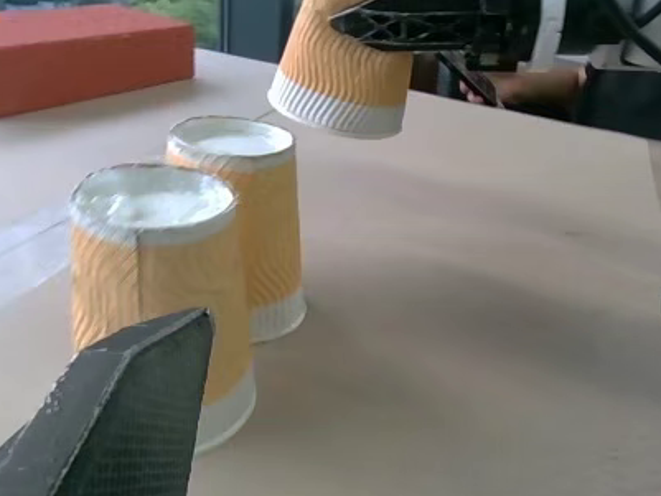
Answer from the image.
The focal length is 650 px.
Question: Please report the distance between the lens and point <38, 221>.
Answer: It's roughly 37.5cm from the lens.

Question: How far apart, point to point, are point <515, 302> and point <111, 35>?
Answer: About 44.5cm.

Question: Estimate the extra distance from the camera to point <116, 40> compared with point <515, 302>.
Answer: Close to 26.5cm.

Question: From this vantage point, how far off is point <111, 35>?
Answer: Roughly 59.9cm.

